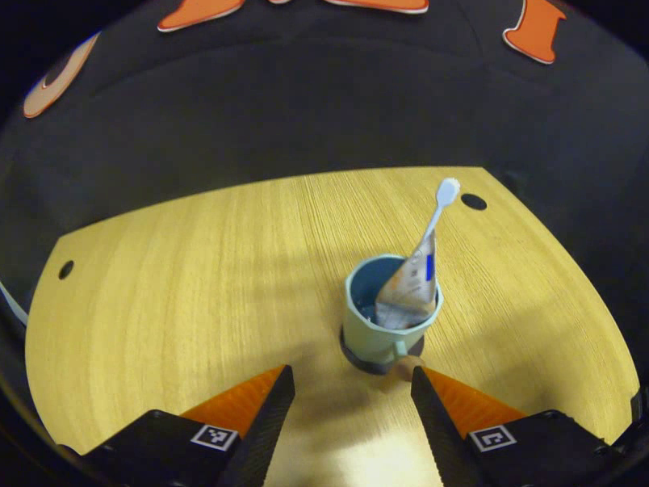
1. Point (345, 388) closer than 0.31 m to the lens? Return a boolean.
True
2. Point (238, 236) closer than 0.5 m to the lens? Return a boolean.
True
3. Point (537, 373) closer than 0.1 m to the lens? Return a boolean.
False
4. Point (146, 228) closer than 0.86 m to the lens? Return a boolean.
True
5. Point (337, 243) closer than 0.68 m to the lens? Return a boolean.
True
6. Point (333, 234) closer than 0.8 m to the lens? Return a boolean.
True
